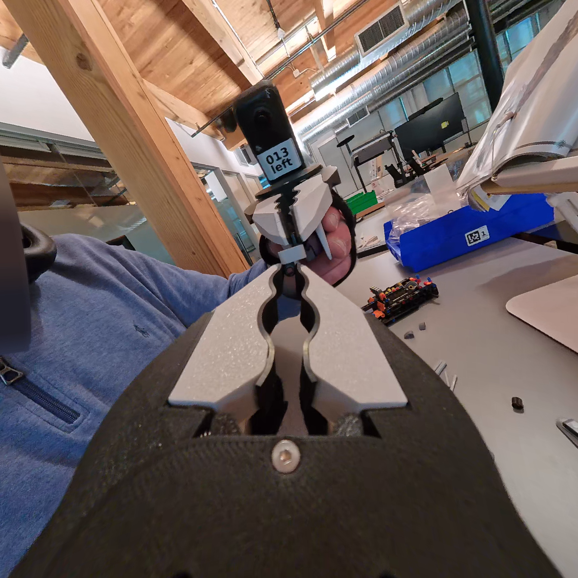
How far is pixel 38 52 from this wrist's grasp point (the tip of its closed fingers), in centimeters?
112.4

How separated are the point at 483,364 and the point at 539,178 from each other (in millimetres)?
197

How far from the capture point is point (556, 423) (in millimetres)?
199

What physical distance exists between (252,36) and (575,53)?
4.705 m

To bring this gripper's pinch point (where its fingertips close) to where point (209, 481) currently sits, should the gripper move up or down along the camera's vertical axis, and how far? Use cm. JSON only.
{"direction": "down", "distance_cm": 5.1}

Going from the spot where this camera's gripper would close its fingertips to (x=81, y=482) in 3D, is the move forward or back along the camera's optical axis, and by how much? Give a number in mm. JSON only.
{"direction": "back", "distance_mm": 104}

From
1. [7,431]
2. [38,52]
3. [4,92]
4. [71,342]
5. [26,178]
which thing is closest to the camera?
[7,431]

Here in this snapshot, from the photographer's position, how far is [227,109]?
409.5 centimetres

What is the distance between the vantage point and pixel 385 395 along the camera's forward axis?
6.6cm

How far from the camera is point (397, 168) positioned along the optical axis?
4.901 m

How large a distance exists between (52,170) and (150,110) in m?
3.095

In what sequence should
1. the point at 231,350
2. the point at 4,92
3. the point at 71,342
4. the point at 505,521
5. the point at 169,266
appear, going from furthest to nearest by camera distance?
the point at 4,92 > the point at 169,266 > the point at 71,342 > the point at 231,350 > the point at 505,521

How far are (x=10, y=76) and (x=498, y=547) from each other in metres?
3.209

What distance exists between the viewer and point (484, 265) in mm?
459

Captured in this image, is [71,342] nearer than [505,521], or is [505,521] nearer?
[505,521]

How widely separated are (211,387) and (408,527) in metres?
0.051

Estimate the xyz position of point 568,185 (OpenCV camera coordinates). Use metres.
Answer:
(0.247, -0.091, 0.214)

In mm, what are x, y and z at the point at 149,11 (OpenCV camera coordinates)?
(-1414, -2803, 2453)

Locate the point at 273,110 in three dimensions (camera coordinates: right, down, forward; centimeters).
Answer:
(-1.4, -16.3, 22.0)

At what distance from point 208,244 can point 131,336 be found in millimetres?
533

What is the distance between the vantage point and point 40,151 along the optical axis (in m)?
1.946

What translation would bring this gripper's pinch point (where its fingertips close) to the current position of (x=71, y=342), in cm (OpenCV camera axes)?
(-24.5, 7.5, 12.0)

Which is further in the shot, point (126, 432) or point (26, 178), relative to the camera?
point (26, 178)

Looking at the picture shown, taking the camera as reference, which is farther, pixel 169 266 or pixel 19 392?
pixel 169 266

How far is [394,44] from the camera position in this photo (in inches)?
144.56

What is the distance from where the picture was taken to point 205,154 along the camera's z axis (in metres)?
4.179

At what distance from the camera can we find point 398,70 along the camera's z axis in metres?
4.773
